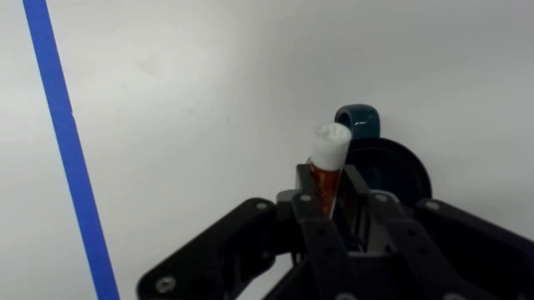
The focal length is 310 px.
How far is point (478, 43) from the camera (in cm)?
34.2
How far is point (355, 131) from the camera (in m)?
0.260
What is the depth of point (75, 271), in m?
0.338
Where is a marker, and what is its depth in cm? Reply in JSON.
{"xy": [332, 136], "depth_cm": 14.8}
